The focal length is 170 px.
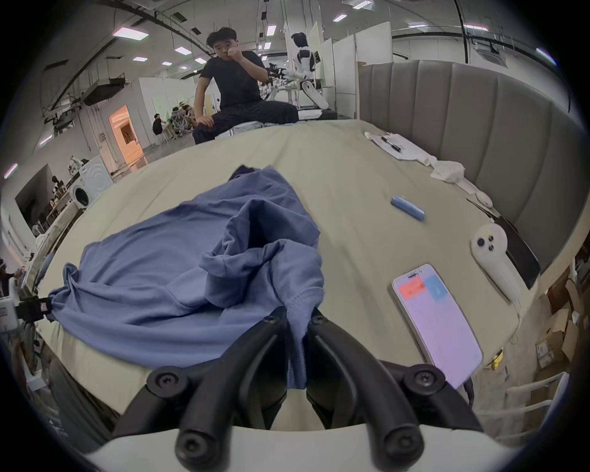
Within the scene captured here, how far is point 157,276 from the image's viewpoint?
0.190 m

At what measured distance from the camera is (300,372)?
79mm

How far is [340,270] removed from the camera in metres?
0.202

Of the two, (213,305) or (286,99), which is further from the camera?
(286,99)

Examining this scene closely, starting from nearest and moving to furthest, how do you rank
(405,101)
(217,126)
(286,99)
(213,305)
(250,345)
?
(250,345), (213,305), (405,101), (217,126), (286,99)

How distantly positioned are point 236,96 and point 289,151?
3.501 feet

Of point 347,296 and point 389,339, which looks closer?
point 389,339

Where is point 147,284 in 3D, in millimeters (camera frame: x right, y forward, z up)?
(-202, 178, -65)

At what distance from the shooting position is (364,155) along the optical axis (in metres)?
0.429

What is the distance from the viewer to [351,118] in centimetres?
282.9

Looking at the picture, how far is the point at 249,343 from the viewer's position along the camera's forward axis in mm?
66

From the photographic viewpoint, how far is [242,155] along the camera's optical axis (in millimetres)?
521

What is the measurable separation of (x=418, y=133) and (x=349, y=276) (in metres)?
0.624

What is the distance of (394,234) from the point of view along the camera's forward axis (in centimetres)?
23.1

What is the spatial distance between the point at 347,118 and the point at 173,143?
509.1 cm

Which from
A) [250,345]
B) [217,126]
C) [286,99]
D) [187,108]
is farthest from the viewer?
[187,108]

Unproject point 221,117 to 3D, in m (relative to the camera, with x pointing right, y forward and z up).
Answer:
(-0.544, 1.028, 0.876)

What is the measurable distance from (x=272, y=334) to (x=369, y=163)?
1.454ft

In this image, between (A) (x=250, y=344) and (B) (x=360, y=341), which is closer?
(A) (x=250, y=344)

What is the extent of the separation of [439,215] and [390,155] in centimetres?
27.3

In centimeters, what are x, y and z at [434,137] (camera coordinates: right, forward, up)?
(45.8, 38.8, 32.4)

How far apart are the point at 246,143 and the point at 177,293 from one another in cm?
66.4

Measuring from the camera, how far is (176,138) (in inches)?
180.10
